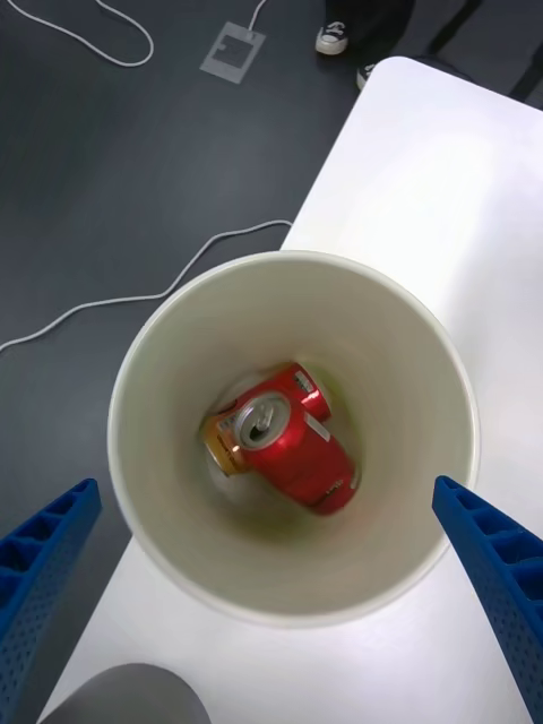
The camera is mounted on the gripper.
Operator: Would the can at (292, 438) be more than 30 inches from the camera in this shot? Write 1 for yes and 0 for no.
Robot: 0
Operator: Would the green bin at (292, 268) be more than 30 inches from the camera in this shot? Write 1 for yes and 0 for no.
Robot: 0
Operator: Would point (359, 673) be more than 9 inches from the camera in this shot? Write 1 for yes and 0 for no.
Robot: 1
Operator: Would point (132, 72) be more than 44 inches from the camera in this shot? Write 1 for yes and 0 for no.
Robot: 1
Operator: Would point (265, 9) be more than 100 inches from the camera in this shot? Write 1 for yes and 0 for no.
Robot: 0
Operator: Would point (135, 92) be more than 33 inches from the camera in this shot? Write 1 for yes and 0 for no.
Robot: 1
